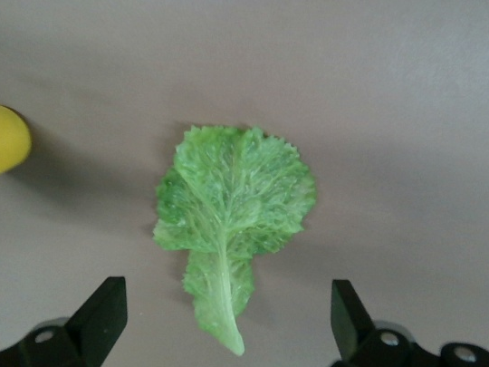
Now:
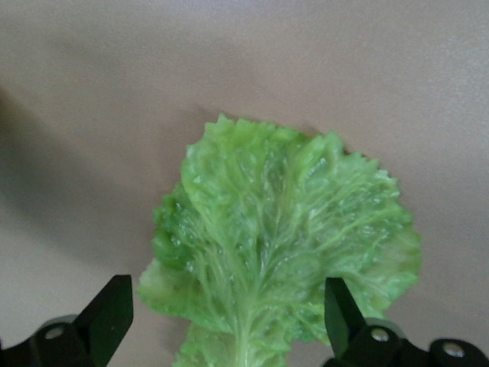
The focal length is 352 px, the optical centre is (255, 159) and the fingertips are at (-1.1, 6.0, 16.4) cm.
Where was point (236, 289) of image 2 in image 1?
[215, 226]
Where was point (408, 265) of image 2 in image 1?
[310, 194]
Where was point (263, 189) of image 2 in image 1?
[222, 164]
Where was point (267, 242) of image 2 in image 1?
[228, 194]
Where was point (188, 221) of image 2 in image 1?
[178, 192]
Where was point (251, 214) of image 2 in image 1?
[217, 179]
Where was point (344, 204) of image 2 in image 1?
[269, 166]
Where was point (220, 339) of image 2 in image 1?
[210, 256]
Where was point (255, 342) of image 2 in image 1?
[231, 255]
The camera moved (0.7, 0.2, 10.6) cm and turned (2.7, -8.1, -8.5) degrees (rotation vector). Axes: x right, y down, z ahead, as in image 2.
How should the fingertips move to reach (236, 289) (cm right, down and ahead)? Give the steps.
Match in image 1: (215, 226)
Lens distortion: small
Without the rotation = (215, 226) rotated by (-2.7, 8.1, 8.5) degrees = (254, 240)
Disparity in y = 240 - 289 = -49 px
Pixels from centre = 240 - 159 = 81 px
Depth = (focal length * move down - pixels from centre * move ahead) / disparity = (352 * 0.2 - 81 * 10.6) / (-49) = (70.4 - 858.6) / (-49) = -788.2 / (-49) = 16.1 cm
Right of the camera = (x - centre x) * depth / focal length = (236 - 255) * 16.1 / 352 = -0.9 cm
Down from the camera = (y - centre y) * depth / focal length = (289 - 159) * 16.1 / 352 = 5.9 cm
Offset = (right, down, depth) - fingertips = (-0.9, 5.9, 16.1) - (-1.1, 6.0, 16.4) = (0.2, -0.1, -0.3) cm
Would the fingertips close on that exact spot? yes
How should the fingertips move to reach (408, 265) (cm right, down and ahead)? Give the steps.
Match in image 1: (310, 194)
Lens distortion: small
Without the rotation = (310, 194) rotated by (-2.7, 8.1, 8.5) degrees = (355, 224)
Disparity in x = 355 - 408 = -53 px
Pixels from centre = 355 - 255 = 100 px
Depth = (focal length * move right - pixels from centre * move ahead) / disparity = (352 * 0.7 - 100 * 10.6) / (-53) = (246.4 - 1060) / (-53) = -813.6 / (-53) = 15.4 cm
Right of the camera = (x - centre x) * depth / focal length = (408 - 255) * 15.4 / 352 = 6.7 cm
Down from the camera = (y - centre y) * depth / focal length = (265 - 159) * 15.4 / 352 = 4.6 cm
Offset = (right, down, depth) - fingertips = (6.7, 4.6, 15.4) - (-1.1, 6.0, 16.4) = (7.8, -1.4, -1.0) cm
Would the fingertips close on that exact spot? no
